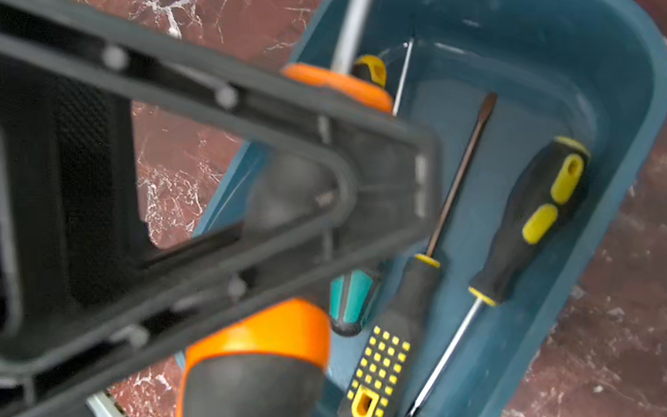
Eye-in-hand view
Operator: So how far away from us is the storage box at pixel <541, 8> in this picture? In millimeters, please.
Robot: 230 millimeters
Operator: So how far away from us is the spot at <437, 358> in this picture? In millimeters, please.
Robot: 253 millimeters
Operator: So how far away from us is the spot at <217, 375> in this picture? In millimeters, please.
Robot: 75 millimeters
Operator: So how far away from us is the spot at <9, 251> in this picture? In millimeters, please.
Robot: 58 millimeters
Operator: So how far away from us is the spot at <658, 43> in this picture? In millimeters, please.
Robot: 195 millimeters
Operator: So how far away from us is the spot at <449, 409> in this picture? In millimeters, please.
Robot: 244 millimeters
